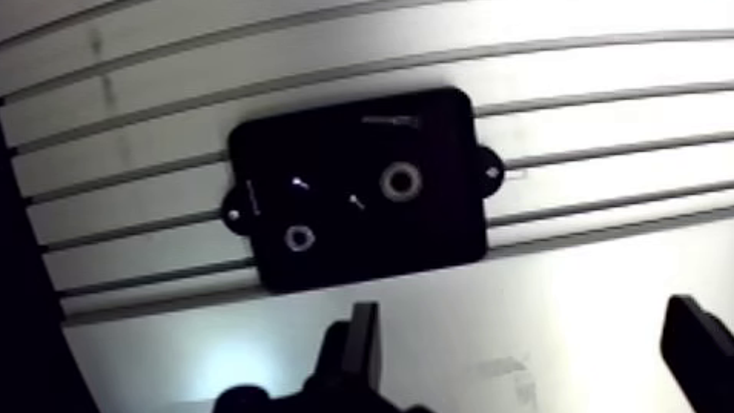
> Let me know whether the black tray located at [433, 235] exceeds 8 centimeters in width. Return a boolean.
True
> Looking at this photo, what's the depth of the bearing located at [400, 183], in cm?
I'd estimate 48.7 centimeters.
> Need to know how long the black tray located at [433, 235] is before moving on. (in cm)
I'd put the black tray located at [433, 235] at 24.3 centimeters.
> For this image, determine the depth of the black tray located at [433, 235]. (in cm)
50.5 centimeters from the camera.
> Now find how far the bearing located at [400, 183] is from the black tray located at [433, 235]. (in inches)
Roughly 2.1 inches.
